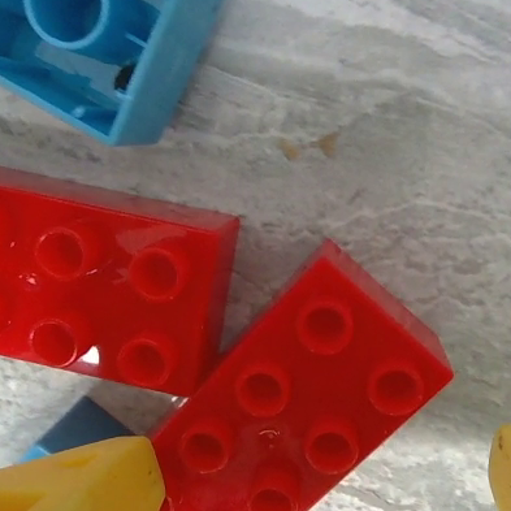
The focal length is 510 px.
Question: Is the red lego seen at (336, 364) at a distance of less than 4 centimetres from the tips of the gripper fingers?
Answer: yes

